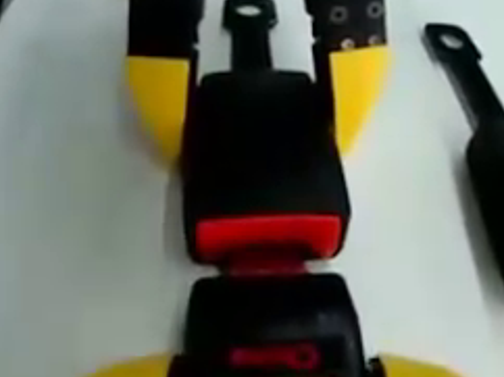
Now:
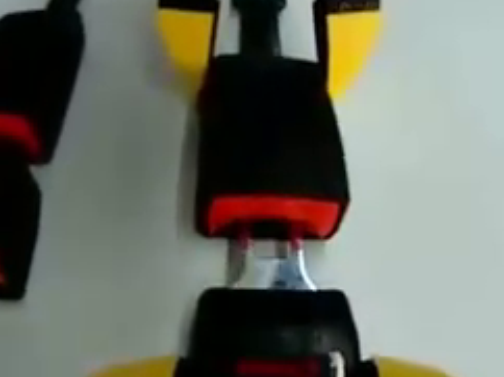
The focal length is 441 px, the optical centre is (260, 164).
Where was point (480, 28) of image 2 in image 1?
out of view
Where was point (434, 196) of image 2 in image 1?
out of view
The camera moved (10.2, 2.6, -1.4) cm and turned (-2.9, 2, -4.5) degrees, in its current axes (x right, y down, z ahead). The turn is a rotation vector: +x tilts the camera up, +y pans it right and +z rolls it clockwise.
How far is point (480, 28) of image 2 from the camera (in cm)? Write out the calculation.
Match in image 1: out of view, so can't triangulate
Estimated depth ≈ 25.2 cm
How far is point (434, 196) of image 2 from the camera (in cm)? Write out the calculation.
Match in image 1: out of view, so can't triangulate
Estimated depth ≈ 18.0 cm
